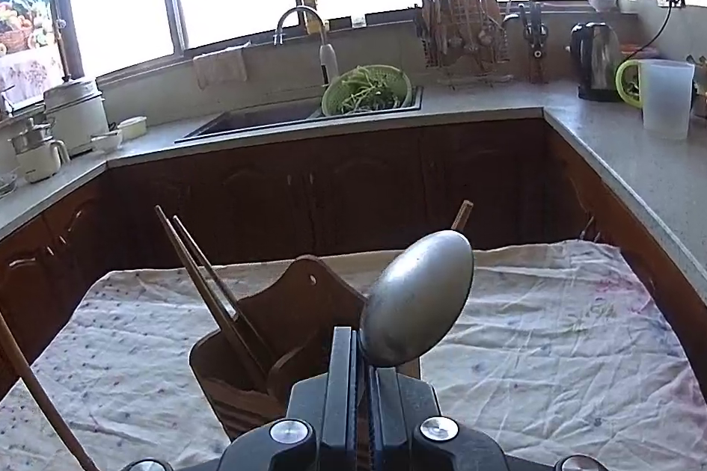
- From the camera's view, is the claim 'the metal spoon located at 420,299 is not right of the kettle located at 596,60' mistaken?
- no
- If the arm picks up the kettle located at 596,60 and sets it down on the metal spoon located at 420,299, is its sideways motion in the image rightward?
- no
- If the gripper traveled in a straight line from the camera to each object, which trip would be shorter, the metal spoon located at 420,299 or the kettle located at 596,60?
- the metal spoon
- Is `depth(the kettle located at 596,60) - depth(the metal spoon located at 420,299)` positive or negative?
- positive
